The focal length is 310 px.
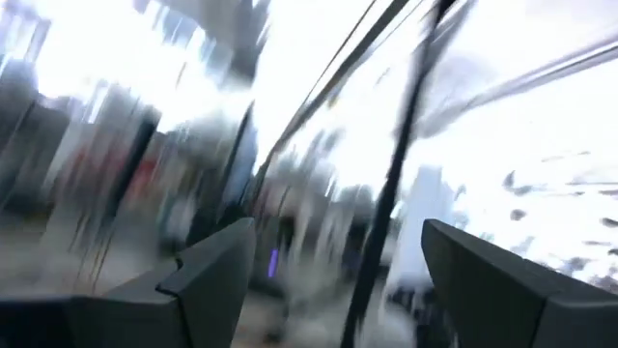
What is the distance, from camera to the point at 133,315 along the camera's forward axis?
4.5 cm

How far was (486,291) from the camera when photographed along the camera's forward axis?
74 millimetres

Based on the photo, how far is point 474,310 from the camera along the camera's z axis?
78 mm

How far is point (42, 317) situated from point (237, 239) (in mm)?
53

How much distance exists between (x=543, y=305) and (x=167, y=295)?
70 millimetres

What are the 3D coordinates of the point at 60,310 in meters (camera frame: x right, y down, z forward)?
(-0.029, 0.015, 0.035)

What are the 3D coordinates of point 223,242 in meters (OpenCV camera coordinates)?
(-0.024, 0.018, 0.084)

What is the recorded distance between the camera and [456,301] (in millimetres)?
87

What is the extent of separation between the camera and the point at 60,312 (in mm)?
35

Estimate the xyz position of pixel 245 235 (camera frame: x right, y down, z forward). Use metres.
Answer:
(-0.020, 0.017, 0.094)

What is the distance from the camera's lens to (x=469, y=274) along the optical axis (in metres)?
0.08

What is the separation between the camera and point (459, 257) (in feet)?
0.28

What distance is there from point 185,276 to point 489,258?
2.75 inches

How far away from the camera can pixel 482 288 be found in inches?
2.95

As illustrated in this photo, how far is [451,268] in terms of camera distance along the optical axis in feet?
0.29
